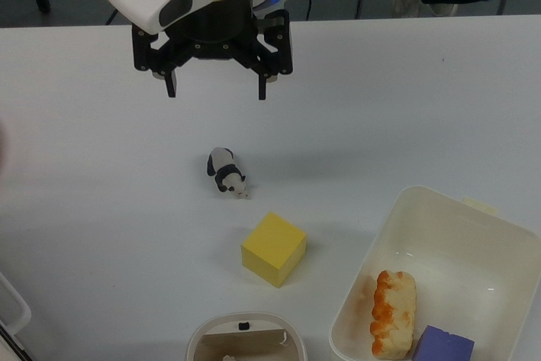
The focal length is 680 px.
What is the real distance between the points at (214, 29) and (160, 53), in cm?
10.9
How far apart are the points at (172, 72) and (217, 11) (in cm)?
14.8
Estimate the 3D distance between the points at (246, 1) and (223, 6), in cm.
3.1
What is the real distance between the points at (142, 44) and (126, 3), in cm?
12.4
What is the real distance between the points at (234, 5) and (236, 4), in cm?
0.3
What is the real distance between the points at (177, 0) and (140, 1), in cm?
2.8
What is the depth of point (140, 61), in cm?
64.8
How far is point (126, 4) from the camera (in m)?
0.505
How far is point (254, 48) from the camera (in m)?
0.651
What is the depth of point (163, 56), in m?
0.663
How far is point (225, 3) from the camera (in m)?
0.552
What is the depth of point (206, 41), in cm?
58.7
